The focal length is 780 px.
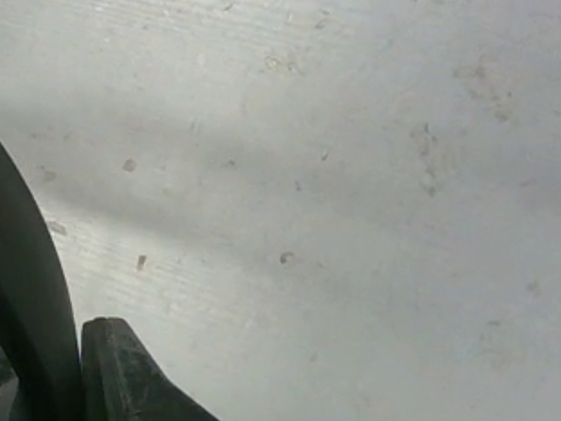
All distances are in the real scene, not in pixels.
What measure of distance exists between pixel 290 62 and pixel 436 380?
0.482 feet

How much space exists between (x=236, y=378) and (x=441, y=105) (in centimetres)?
14.3

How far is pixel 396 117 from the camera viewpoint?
1.091 ft

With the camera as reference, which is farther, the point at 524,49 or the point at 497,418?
the point at 497,418

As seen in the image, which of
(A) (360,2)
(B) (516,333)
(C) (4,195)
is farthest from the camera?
(B) (516,333)

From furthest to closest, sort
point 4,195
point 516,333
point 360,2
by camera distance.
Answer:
point 516,333 → point 360,2 → point 4,195

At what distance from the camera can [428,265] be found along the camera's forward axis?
34.4 centimetres

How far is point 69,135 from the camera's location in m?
0.334

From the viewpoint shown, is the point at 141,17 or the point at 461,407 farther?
the point at 461,407

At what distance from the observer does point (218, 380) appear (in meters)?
0.355

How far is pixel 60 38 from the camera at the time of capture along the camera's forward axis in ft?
1.070

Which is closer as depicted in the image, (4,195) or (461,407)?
(4,195)

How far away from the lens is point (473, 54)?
1.076ft

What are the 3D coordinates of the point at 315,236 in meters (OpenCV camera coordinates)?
(0.013, 0.011, 0.342)

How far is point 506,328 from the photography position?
34.8 centimetres

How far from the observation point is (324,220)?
0.340 m

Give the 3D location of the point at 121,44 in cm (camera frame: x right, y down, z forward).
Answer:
(-6.7, -7.1, 32.7)

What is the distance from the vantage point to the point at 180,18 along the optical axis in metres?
0.325

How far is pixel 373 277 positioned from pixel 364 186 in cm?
3.9

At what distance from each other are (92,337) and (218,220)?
8.76 inches

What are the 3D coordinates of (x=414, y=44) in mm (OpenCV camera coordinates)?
(49, -65, 327)

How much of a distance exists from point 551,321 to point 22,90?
239 millimetres

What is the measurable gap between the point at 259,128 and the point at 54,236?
0.103 meters
